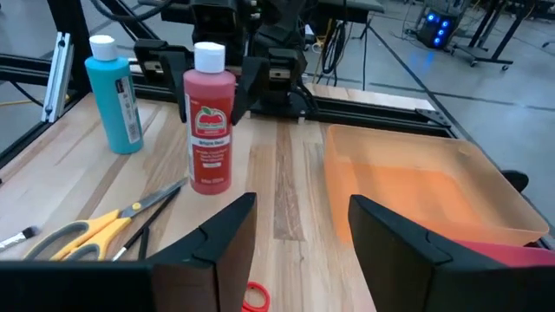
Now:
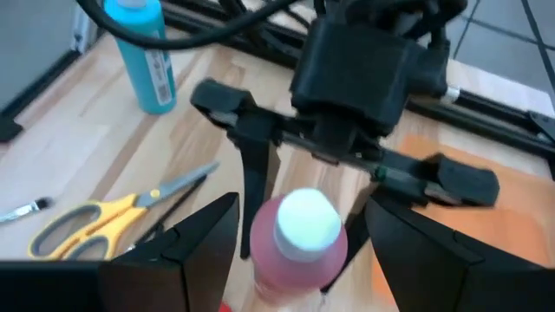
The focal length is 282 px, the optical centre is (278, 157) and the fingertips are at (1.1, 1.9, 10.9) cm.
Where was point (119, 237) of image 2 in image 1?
[108, 244]
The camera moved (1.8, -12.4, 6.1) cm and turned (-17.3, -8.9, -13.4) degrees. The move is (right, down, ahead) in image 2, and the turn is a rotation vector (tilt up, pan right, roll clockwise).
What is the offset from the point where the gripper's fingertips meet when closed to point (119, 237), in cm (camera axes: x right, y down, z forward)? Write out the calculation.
In image 1: (108, 244)
Lens distortion: small
Without the rotation = (108, 244) rotated by (17.3, 8.9, 13.4) degrees = (162, 121)
Shift in y = 121 - 237 = -116 px
Pixels from centre = 121 - 157 = -36 px
Depth = (focal length × move down - pixels from centre × move ahead) / shift = (282 × (-12.4) - (-36) × 6.1) / (-116) = (-3496.8 - (-219.6)) / (-116) = -3277.2 / (-116) = 28.3 cm
Right of the camera ≈ -16.1 cm
Down from the camera ≈ 8.1 cm
From the fingertips = (right, down, depth) - fingertips = (-16.1, 8.1, 28.3) - (1.1, 1.9, 10.9) = (-17.2, 6.2, 17.4) cm
Would the fingertips close on that exact spot? no
